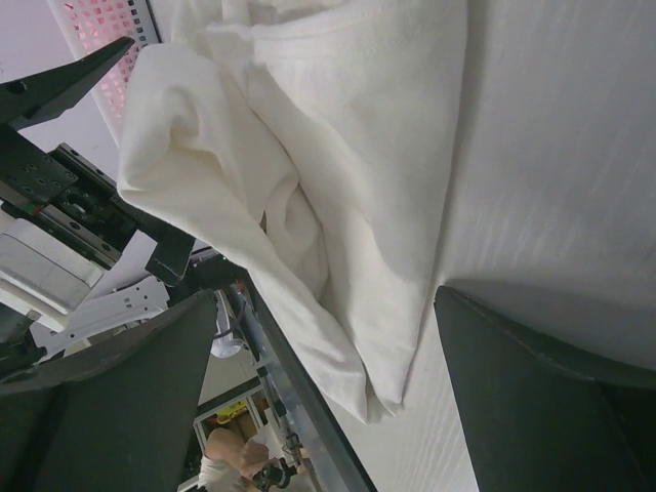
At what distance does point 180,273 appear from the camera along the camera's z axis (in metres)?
0.250

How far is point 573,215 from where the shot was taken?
0.288 ft

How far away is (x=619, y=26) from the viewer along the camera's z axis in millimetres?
67

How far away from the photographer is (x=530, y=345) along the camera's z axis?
0.291 feet

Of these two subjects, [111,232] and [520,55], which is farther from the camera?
[111,232]

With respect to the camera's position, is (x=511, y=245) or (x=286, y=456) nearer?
(x=511, y=245)

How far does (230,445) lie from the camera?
113.8 cm

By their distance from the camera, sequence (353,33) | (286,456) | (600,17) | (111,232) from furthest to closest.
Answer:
(286,456), (111,232), (353,33), (600,17)

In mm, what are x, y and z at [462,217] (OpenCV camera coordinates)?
(41, -10, 122)

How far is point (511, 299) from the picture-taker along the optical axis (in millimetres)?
116

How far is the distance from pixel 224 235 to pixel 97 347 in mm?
77

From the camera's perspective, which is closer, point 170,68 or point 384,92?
point 384,92

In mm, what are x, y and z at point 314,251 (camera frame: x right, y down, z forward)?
(-8, 0, 216)

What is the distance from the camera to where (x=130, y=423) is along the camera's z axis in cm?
8.6

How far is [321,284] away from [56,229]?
0.150m

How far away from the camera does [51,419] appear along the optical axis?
6.2cm

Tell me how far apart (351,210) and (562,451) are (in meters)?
0.126

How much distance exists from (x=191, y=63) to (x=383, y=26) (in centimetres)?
9.4

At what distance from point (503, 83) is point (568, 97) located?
0.016 m

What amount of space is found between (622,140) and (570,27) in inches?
0.91

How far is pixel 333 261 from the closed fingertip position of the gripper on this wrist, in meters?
0.074

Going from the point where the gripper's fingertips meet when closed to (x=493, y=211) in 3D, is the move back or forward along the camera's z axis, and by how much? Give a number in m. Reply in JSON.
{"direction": "back", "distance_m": 0.040}

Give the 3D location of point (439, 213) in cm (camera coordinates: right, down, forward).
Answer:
(3.6, -1.2, 13.1)

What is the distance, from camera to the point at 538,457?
3.10 inches

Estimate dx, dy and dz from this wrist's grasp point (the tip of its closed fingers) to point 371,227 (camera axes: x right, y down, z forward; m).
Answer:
(0.019, -0.028, 0.015)

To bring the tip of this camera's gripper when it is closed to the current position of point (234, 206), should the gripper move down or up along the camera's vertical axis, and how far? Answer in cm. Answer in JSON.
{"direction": "up", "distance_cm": 3.6}

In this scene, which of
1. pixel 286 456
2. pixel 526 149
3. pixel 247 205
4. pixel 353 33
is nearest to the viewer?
pixel 526 149
